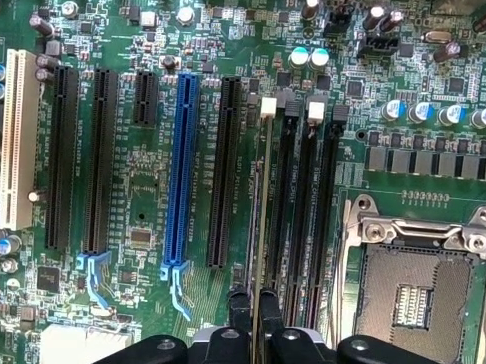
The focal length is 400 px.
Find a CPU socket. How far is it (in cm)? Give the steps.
Pixel: (422, 294)
Edge pixels: (361, 289), (464, 311)
Size in pixels = sqrt((464 - 361)^2 + (311 - 289)^2) = 105 px
Real size: about 4.9 cm
Distance from the camera = focal length * real size / size in pixels = 400 * 4.9 / 105 = 18.7 cm
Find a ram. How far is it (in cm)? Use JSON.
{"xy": [259, 218], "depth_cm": 18.9}
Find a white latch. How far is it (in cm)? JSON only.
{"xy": [268, 104], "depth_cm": 17.2}
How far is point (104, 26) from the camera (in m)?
0.194
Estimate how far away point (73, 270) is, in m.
0.203
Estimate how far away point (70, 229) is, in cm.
20.0
